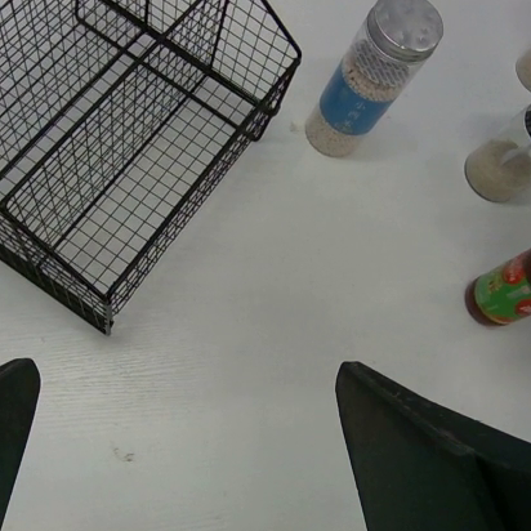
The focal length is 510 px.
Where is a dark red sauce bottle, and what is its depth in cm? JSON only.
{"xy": [521, 284], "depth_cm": 42.1}
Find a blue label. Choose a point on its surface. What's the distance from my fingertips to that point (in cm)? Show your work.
Where the fingertips would meet: pixel (187, 369), depth ≈ 14.9 cm
Blue label: pixel (353, 106), depth ≈ 43.3 cm
Forward = object depth - fingertip depth = 43.3 - 14.9 = 28.4 cm
Right of the fingertips ≈ 13.3 cm
Down from the fingertips ≈ -19.5 cm
Distance = sqrt(forward^2 + right^2 + down^2) = sqrt(28.4^2 + 13.3^2 + (-19.5)^2) = 36.9 cm
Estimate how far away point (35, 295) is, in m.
0.42
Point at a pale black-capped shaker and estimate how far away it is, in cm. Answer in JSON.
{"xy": [529, 143], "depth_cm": 44.9}
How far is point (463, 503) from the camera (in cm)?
7.7
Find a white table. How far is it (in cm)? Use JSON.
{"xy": [212, 291], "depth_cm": 45.0}
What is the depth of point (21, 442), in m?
0.14
